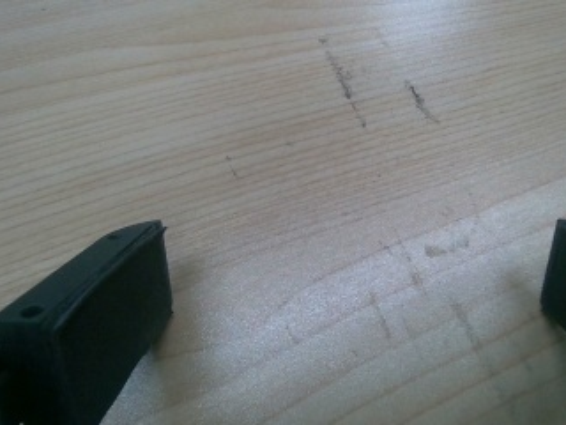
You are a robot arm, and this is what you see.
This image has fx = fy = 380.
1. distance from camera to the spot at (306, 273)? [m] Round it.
About 0.10 m.
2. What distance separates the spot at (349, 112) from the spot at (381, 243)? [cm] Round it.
It's about 5 cm.
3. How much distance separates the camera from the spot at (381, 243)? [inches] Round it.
The camera is 4 in from the spot at (381, 243).
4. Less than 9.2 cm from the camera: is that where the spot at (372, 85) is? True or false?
false
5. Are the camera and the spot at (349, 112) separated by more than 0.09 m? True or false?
true
